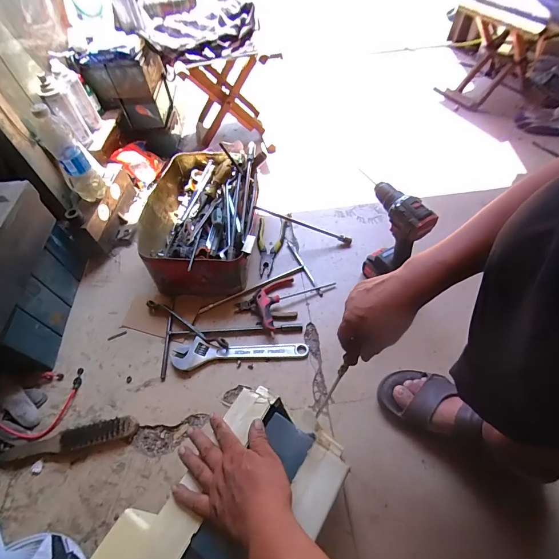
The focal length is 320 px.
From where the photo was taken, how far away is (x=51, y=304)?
0.73 metres

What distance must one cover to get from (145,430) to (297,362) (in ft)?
1.08

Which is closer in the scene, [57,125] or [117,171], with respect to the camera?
[57,125]

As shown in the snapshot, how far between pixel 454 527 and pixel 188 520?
1.424ft

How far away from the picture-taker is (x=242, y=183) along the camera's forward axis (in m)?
0.88

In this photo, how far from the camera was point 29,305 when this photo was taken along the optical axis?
664 millimetres

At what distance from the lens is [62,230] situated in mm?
781

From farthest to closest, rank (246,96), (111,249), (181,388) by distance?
1. (246,96)
2. (111,249)
3. (181,388)

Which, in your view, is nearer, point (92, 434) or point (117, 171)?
point (92, 434)

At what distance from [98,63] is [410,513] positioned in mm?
1263

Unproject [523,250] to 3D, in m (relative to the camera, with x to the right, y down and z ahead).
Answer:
(0.200, -0.024, 0.263)

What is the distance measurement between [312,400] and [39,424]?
1.808ft

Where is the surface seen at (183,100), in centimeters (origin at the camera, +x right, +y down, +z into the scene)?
(-33.5, -62.2, 111.9)

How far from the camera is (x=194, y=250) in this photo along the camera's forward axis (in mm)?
717

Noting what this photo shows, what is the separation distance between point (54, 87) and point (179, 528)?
950mm

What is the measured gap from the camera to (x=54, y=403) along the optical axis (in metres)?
0.67

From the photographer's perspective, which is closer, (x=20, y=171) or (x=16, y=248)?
(x=16, y=248)

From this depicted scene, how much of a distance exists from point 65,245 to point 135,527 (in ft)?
2.12

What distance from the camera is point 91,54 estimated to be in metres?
0.86

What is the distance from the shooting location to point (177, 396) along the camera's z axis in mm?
659

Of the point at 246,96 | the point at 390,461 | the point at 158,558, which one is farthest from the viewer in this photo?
the point at 246,96

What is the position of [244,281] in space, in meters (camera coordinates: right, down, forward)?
(-0.083, 0.005, 0.761)

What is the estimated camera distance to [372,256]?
76.1cm
